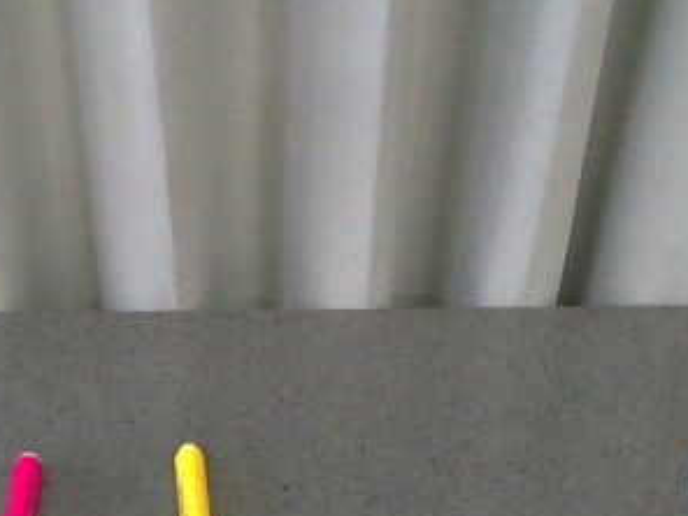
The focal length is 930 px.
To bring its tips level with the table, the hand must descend 29.1 centimetres.
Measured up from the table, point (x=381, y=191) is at 9.6 centimetres.
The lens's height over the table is 35.8 centimetres.
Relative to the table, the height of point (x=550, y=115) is 15.2 centimetres.
